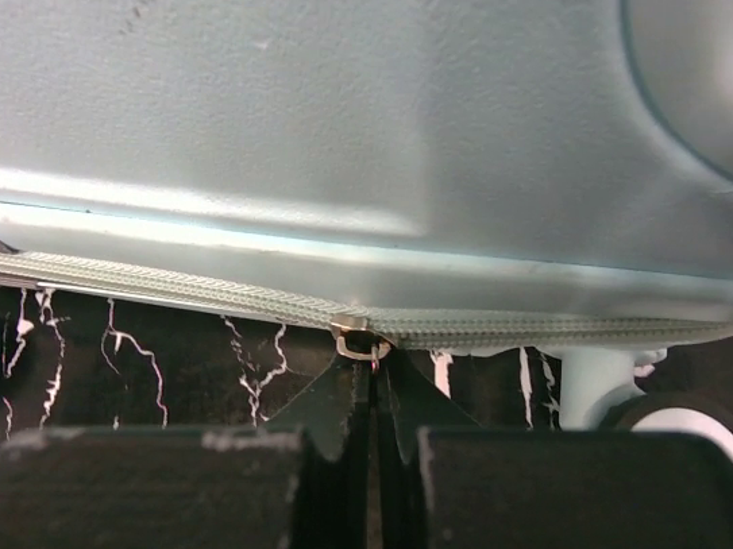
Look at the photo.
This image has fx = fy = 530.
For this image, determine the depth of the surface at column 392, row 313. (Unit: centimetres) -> approximately 12.3 centimetres
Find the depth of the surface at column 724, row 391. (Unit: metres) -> approximately 0.210 metres
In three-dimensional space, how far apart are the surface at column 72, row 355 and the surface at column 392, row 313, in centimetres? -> approximately 20.0 centimetres
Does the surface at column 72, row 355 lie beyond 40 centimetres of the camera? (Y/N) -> N
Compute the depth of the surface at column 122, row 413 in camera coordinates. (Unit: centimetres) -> approximately 24.2 centimetres
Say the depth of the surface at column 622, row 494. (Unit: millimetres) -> approximately 31 millimetres
